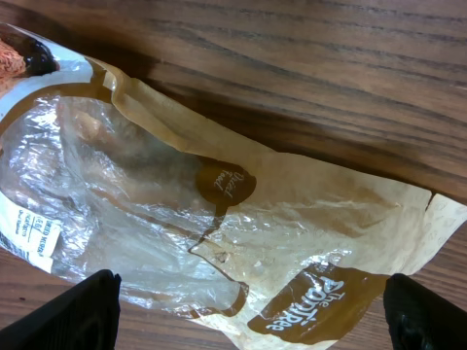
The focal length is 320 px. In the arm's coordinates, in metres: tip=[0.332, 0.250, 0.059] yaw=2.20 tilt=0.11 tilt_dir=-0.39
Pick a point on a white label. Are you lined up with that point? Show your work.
White label: at (23, 231)
Going straight down, the gripper lands at: (267, 229)
Error right in the picture ≈ -0.106 m
Error up in the picture ≈ -0.011 m
Picture right, in the arm's axes = (cos(yaw), sin(yaw)) = (cos(2.20), sin(2.20)) = (-0.589, 0.808)
Picture up, in the arm's axes = (-sin(yaw), cos(yaw)) = (-0.808, -0.589)
Move = error right × picture right + error up × picture up = -0.106 × (-0.589, 0.808) + (-0.011) × (-0.808, -0.589) = (0.071, -0.079) m
New position = tip + move = (0.332, 0.250) + (0.071, -0.079) = (0.403, 0.171) m
Distance to move = √(0.071² + (-0.079)²) = 0.106 m
Lined up (within 0.02 m)? 0.106 ≥ 0.02, so no
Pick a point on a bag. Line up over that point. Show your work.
Bag: at (255, 238)
Going straight down, the gripper lands at: (267, 229)
Error right in the picture ≈ -0.005 m
Error up in the picture ≈ -0.005 m
Picture right, in the arm's axes = (cos(yaw), sin(yaw)) = (cos(2.20), sin(2.20)) = (-0.589, 0.808)
Picture up, in the arm's axes = (-sin(yaw), cos(yaw)) = (-0.808, -0.589)
Move = error right × picture right + error up × picture up = -0.005 × (-0.589, 0.808) + (-0.005) × (-0.808, -0.589) = (0.007, -0.001) m
New position = tip + move = (0.332, 0.250) + (0.007, -0.001) = (0.339, 0.249) m
Distance to move = √(0.007² + (-0.001)²) = 0.007 m
Lined up before moving (within 0.02 m)? 0.007 < 0.02, so yes
